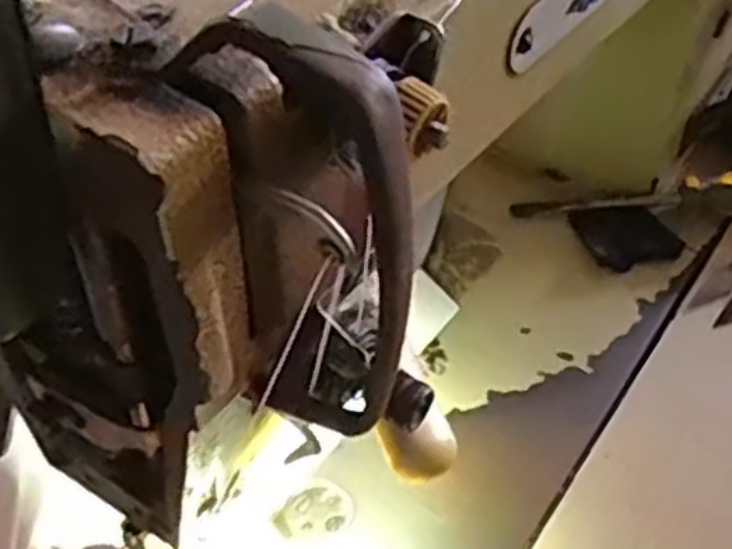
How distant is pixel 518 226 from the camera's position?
44.6cm

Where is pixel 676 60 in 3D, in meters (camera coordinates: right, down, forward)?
(0.146, -0.101, 0.420)

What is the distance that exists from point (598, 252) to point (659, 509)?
13.2 cm

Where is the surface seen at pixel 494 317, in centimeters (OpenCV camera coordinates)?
(5.7, 1.9, 41.0)

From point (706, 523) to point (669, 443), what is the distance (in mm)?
37

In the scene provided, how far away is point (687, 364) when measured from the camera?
396 millimetres

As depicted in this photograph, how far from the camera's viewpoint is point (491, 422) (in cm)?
37.5

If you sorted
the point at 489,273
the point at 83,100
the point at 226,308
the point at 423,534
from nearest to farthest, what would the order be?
the point at 83,100
the point at 226,308
the point at 423,534
the point at 489,273

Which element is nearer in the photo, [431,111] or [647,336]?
[431,111]

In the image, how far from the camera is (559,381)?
0.390 m

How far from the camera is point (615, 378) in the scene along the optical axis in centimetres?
39.0

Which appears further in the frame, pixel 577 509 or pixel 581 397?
pixel 581 397

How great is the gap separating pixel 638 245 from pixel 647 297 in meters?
0.028

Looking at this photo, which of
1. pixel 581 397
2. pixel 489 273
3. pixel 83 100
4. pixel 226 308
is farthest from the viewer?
pixel 489 273

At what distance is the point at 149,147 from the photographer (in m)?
0.151

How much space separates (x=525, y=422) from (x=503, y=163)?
0.506ft

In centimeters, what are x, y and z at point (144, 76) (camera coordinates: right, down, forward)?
(-3.6, -3.3, 16.1)

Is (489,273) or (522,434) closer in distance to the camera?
(522,434)

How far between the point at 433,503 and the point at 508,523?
1.14 inches

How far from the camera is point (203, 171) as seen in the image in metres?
0.160

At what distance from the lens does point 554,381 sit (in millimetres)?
389

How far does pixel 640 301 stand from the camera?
42.1 cm

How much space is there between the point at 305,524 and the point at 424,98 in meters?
0.219
